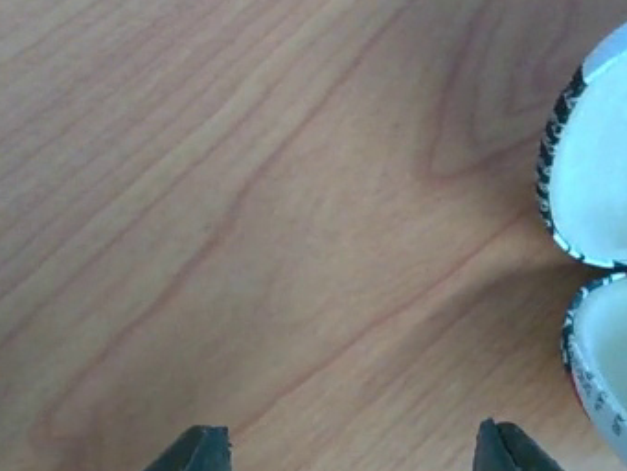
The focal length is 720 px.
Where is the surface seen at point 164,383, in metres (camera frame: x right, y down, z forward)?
(-0.027, 0.027, 0.132)

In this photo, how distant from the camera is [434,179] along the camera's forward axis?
0.151 metres

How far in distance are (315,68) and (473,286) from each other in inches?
2.21

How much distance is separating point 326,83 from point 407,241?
0.037m

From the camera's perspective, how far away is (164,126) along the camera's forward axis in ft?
0.467

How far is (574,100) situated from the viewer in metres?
0.115

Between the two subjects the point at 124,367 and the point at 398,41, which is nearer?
the point at 124,367

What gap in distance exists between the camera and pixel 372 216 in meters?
0.147

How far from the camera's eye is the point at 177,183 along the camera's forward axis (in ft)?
0.461

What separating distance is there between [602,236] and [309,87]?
0.066m

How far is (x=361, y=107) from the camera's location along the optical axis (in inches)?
5.95

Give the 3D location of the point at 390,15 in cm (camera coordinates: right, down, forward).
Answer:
(1.7, -4.9, 15.7)

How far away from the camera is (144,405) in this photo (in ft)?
0.429

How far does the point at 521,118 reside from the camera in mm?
158

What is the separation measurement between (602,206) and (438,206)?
0.033m

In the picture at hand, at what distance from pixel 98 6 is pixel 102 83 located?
17mm

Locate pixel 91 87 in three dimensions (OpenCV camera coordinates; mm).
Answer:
(-43, -29, 141)

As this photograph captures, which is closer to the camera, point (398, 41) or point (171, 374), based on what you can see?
point (171, 374)

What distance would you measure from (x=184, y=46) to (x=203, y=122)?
0.017 m

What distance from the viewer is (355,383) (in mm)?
139
